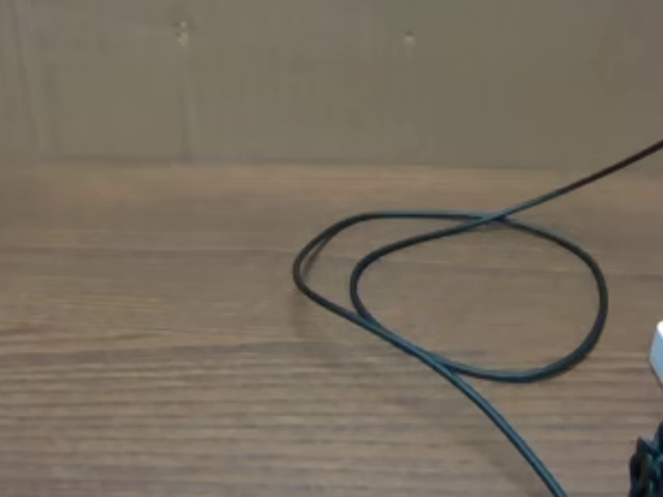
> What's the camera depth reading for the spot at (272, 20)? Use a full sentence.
In camera coordinates, the spot at (272, 20) has a depth of 58.0 centimetres.
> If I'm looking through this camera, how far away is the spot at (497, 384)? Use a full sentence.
The spot at (497, 384) has a depth from the camera of 38.6 centimetres.
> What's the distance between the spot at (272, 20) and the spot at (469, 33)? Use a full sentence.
The actual distance between the spot at (272, 20) and the spot at (469, 33) is close to 16.3 centimetres.
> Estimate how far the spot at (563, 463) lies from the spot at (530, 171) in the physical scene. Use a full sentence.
distance from the spot at (530, 171) to the spot at (563, 463) is roughly 33.3 centimetres
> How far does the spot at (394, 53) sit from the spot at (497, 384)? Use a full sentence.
The real-world distance between the spot at (497, 384) and the spot at (394, 53) is approximately 31.0 centimetres.
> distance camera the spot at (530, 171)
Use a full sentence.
The spot at (530, 171) lies at roughly 62.0 centimetres from the camera.
